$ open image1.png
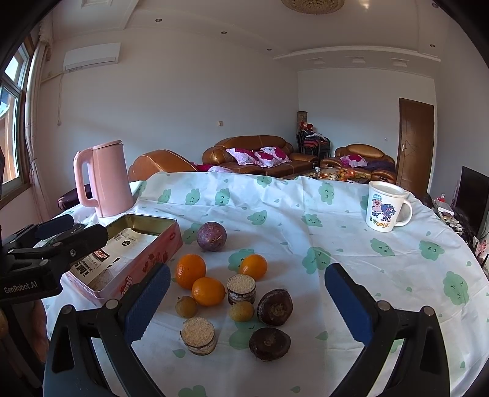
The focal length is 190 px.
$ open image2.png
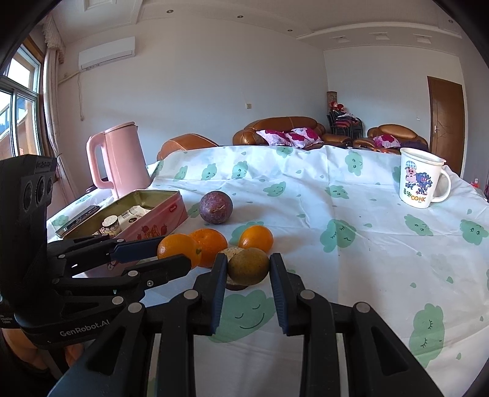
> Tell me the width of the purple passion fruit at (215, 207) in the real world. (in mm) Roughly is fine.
~49 millimetres
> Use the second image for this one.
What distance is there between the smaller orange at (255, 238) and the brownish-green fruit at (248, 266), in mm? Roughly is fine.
~89 millimetres
